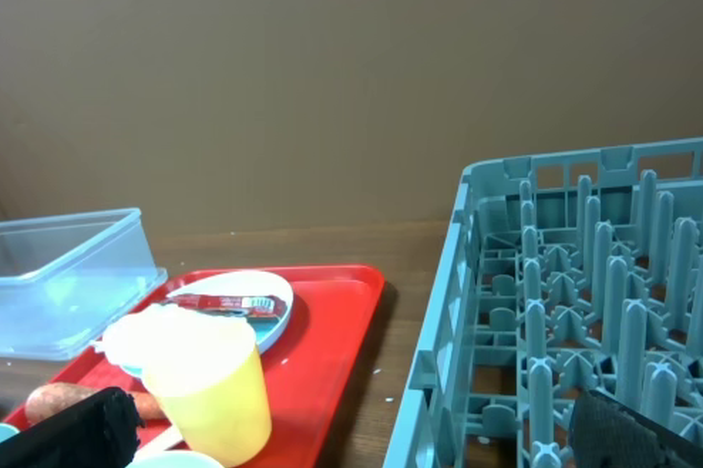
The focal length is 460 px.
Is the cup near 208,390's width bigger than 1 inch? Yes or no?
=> yes
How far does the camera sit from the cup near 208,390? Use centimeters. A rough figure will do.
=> Looks like 28 centimeters.
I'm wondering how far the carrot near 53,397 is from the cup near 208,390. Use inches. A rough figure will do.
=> Just about 8 inches.
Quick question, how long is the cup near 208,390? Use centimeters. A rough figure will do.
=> I'd guess 10 centimeters.
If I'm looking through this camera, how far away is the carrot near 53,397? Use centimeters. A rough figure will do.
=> 38 centimeters, roughly.
